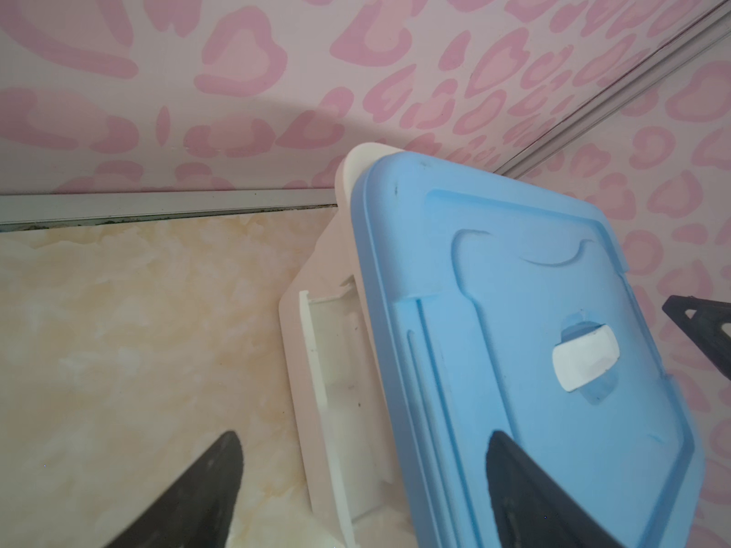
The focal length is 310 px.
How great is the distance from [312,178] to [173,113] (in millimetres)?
168

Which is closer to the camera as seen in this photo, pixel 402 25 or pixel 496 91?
pixel 402 25

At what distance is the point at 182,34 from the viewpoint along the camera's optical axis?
179 mm

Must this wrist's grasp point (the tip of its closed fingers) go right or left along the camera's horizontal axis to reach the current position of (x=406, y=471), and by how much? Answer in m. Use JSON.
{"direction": "right", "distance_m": 0.017}

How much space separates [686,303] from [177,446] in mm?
424

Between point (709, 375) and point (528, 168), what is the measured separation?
42.2 cm

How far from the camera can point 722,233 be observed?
45.1 cm

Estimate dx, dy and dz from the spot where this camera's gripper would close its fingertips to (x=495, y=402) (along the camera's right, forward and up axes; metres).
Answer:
(0.061, 0.046, -0.004)

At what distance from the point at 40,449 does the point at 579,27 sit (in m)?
0.554

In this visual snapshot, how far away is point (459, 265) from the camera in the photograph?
0.513 feet

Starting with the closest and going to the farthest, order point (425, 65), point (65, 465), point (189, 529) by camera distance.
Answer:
point (189, 529) < point (65, 465) < point (425, 65)

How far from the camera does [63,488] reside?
17.3 cm

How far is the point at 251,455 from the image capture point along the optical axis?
23.4 cm

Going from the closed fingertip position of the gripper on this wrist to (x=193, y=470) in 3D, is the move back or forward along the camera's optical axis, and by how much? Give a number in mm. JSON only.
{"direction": "back", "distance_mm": 18}

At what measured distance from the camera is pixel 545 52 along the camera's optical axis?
1.119ft

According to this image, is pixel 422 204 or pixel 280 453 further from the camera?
pixel 280 453

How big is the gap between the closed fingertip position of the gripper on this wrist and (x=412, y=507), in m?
0.038

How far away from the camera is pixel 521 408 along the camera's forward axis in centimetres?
14.7

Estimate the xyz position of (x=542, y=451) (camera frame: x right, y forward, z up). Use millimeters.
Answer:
(83, 146, -78)

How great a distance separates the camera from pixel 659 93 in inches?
18.40

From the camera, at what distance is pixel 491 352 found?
0.494 feet

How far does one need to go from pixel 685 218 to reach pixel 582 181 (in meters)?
0.149

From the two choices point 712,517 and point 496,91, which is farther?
point 712,517

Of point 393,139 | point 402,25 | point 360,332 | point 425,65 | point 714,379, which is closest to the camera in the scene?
point 360,332

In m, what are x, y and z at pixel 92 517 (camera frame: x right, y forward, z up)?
(-0.159, 0.176, -0.133)

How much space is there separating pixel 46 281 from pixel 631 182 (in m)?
0.734

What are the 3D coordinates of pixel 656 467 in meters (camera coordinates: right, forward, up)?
(0.200, 0.214, -0.124)
